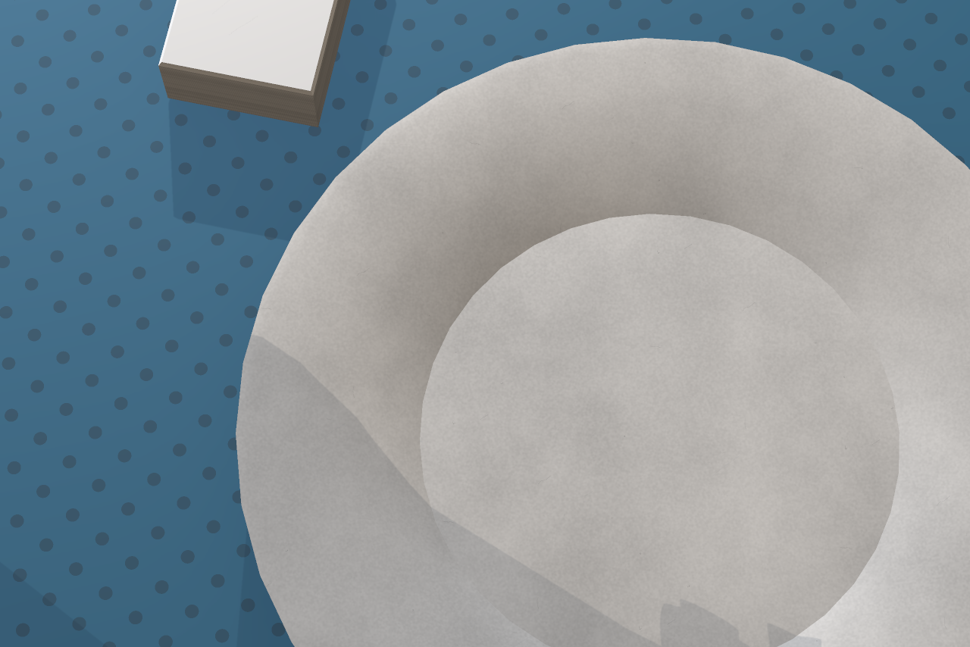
Can you tell how far point (595, 407) is from the camera (cm)?
Answer: around 63.8 centimeters
Quick one: depth of point (414, 70) (cm)?
Answer: around 67.3 centimeters
How far is it from point (421, 165) over to point (478, 507) (cm)?
Answer: around 9.0 centimeters
Camera distance of point (421, 165) (cm)?
Answer: around 65.0 centimeters
Can you measure point (901, 564) to point (865, 188) (cm)?
Answer: around 9.8 centimeters
